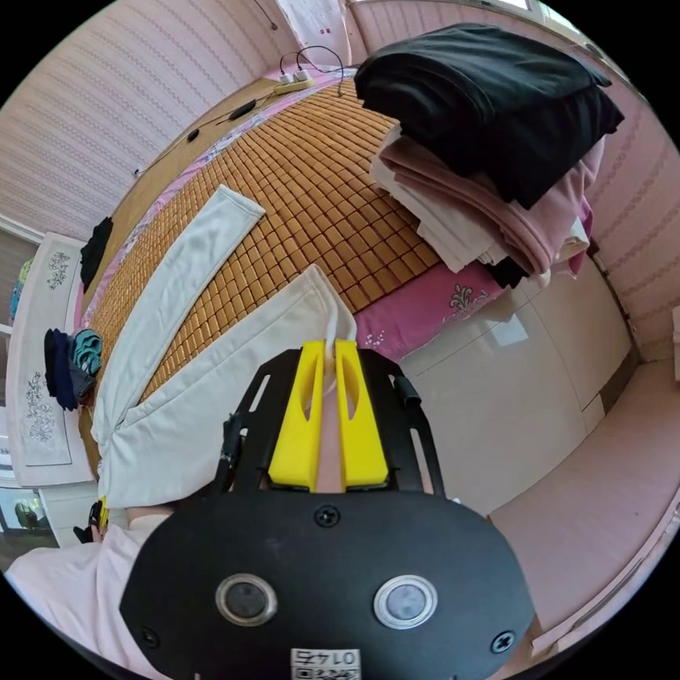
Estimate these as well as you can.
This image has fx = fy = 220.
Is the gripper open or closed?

The gripper's yellow jaws are nearly closed, with their tips pinching white fabric.

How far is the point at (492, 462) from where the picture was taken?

The point at (492, 462) sits about 675 mm away.

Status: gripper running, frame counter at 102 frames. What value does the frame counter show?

The frame counter shows 102 frames.

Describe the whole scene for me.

A gripper with yellow jaws reaches over a bed covered with a brown tiled mat, where a pair of white pants is laid out. A stack of folded clothes in black, pink and white sits at the right side of the bed, and a few small dark and teal folded items are on the left. The room has pink patterned walls and a pale tiled floor.

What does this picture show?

It shows a gripper with yellow jaws handling white pants on a bed, with a pile of folded clothes nearby.

